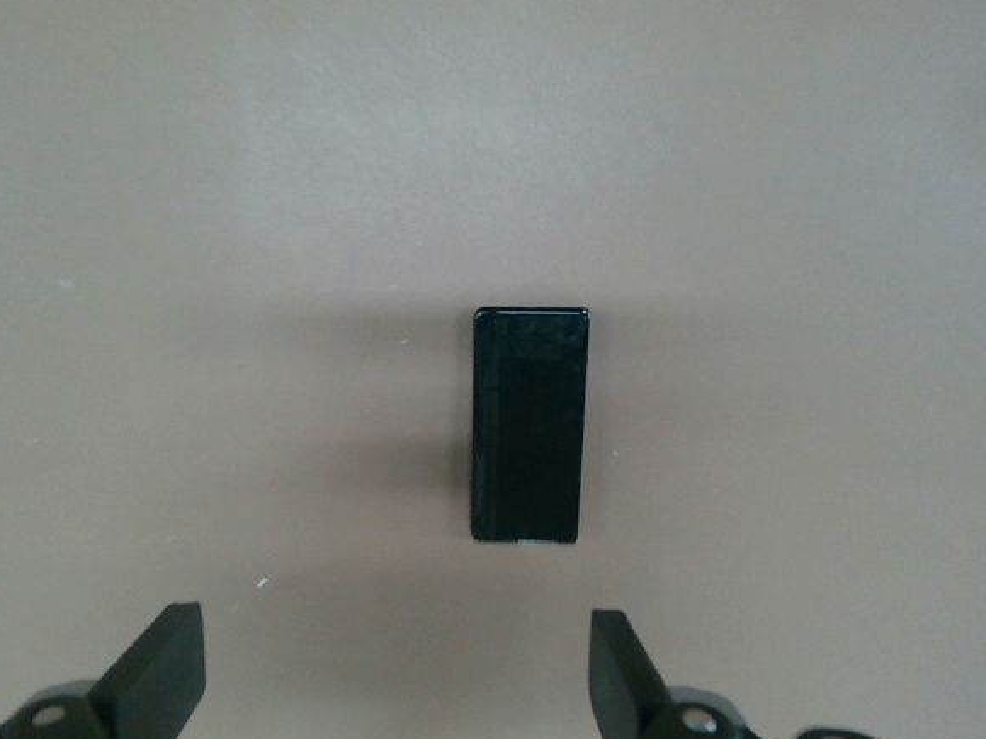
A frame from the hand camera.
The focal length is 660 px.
### Along the gripper's pointing direction, would the phone near <532, 425> lie beyond a 10cm advance?
A: No
B: Yes
B

### Horizontally speaking, is the phone near <532, 425> right of the tool tip?
A: No
B: Yes
B

### In the camera on the hand, the phone near <532, 425> is how much up or down from the gripper center line?
Up 0.5cm

